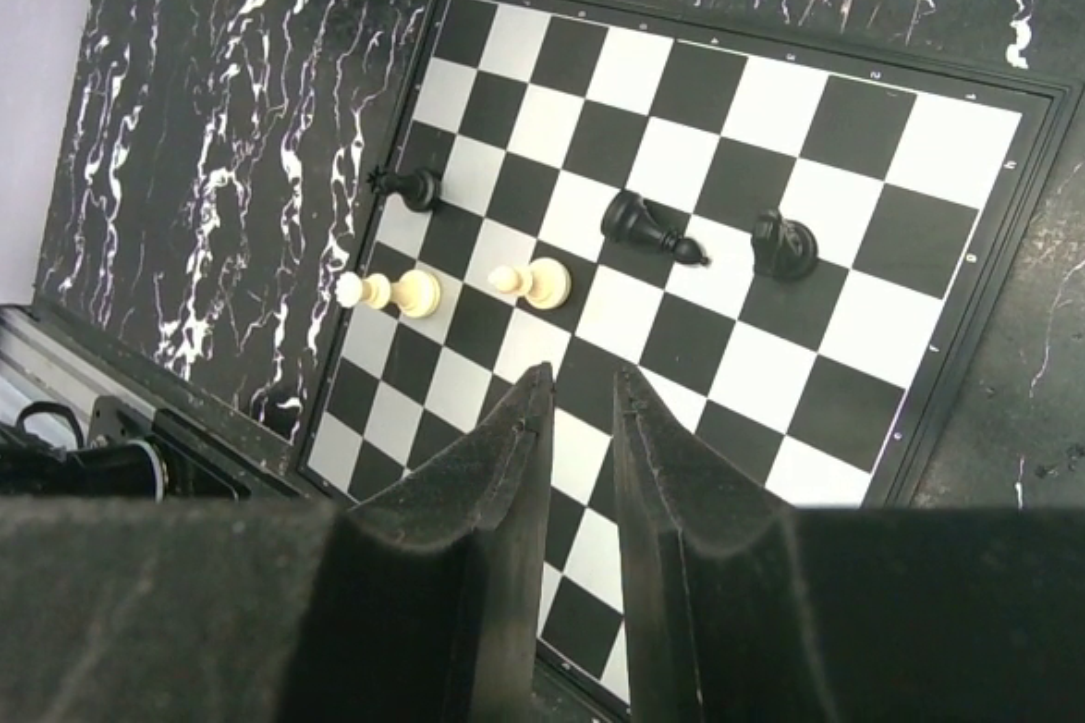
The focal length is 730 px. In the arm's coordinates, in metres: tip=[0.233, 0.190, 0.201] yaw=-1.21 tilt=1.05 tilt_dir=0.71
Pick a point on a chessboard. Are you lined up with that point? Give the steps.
Chessboard: at (548, 102)
Going straight down, the gripper lands at: (795, 370)
Offset right in the picture: about -0.117 m
Offset up in the picture: about 0.129 m
Picture right, in the arm's axes = (cos(yaw), sin(yaw)) = (cos(-1.21), sin(-1.21)) = (0.353, -0.936)
Picture up, in the arm's axes = (-sin(yaw), cos(yaw)) = (0.936, 0.353)
Move = offset right * picture right + offset up * picture up = -0.117 * (0.353, -0.936) + 0.129 * (0.936, 0.353) = (0.079, 0.155) m
Goal = tip + move = (0.233, 0.190) + (0.079, 0.155) = (0.312, 0.345) m
Distance to move = sqrt(0.079^2 + 0.155^2) = 0.174 m
Lined up (within 0.02 m)? 0.174 >= 0.02, so no
